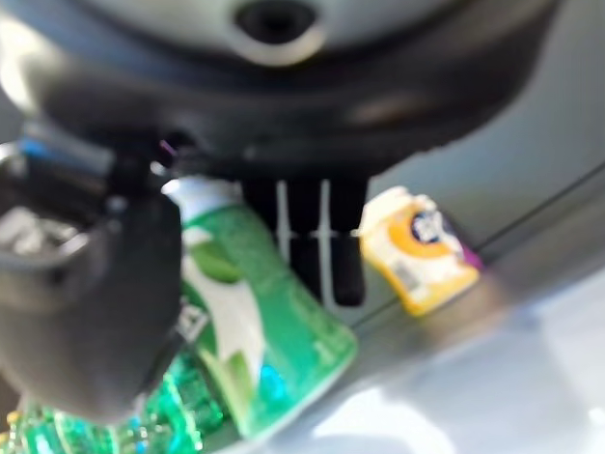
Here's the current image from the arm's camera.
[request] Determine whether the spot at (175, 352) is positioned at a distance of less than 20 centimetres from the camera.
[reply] yes
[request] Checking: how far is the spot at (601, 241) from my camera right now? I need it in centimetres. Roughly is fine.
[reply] 11 centimetres.
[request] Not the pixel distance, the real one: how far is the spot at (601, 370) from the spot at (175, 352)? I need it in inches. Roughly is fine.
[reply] My estimate is 5 inches.
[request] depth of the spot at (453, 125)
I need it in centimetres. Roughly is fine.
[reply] About 6 centimetres.
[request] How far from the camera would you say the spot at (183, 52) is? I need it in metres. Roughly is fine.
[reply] I'd say 0.05 metres.
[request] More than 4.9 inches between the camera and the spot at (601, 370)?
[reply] no
